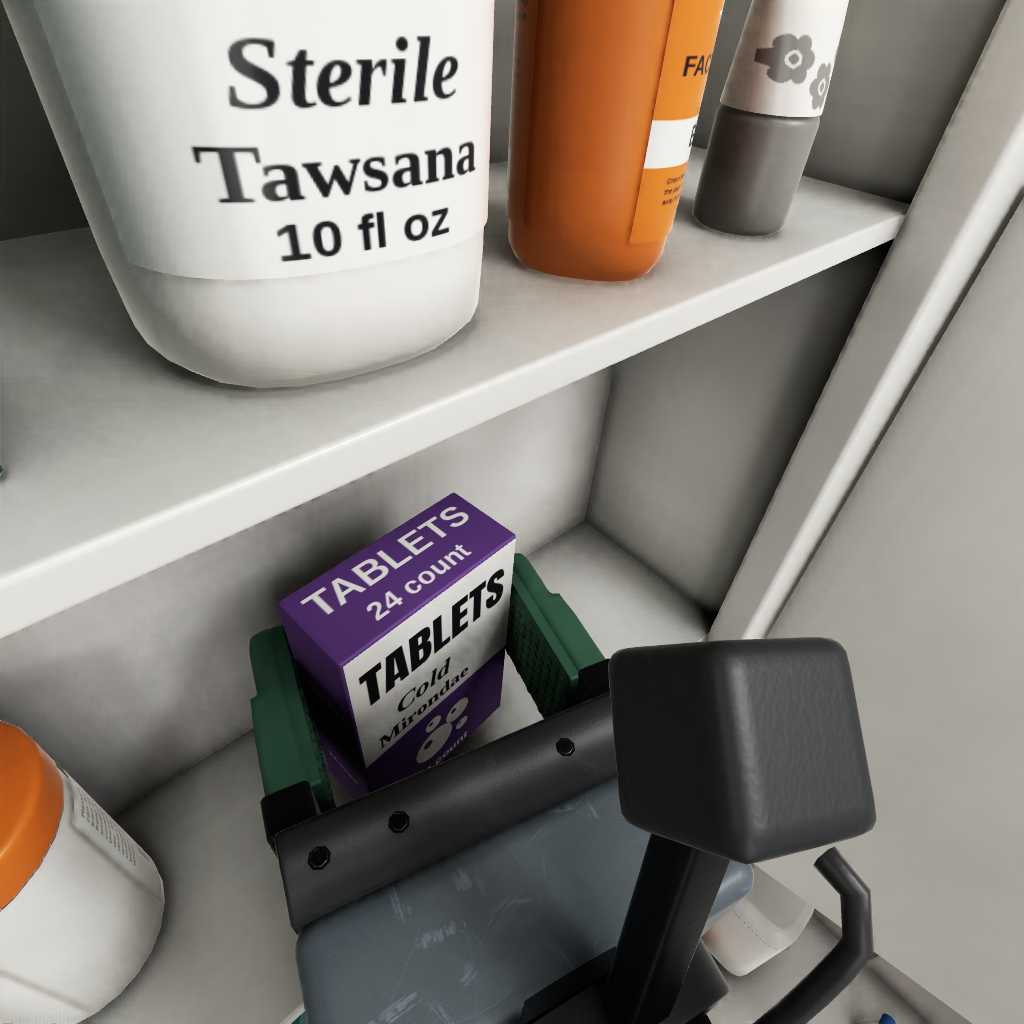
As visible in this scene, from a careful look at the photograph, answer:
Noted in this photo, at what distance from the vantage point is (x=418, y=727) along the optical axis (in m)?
0.197

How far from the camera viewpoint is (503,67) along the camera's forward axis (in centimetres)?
16.3

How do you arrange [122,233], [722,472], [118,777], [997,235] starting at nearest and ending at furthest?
[122,233]
[997,235]
[118,777]
[722,472]

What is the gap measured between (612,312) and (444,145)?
0.144 feet

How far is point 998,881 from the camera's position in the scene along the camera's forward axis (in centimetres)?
29.3

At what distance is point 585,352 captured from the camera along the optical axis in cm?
9.8

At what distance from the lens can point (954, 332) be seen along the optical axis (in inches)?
7.57

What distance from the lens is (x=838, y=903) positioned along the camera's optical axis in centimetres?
38.1

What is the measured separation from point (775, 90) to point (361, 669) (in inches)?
6.18

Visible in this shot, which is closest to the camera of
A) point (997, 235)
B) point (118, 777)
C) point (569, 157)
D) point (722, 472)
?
point (569, 157)

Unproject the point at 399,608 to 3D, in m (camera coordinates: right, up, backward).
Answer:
(-0.029, -0.025, -0.159)

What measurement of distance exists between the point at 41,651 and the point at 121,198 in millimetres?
150

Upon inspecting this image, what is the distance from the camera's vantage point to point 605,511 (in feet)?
1.077

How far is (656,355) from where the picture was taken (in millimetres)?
259

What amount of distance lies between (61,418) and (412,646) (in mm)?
108

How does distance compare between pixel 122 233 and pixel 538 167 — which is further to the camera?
pixel 538 167

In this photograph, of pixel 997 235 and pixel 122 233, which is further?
pixel 997 235

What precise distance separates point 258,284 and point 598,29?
0.065 m

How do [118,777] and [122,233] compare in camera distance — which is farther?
[118,777]

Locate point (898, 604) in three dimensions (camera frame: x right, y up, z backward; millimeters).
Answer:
(161, -38, -252)

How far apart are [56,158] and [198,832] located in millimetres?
208

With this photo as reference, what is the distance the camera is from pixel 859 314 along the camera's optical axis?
0.181 metres

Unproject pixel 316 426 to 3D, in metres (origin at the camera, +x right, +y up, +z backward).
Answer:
(-0.025, 0.011, -0.076)
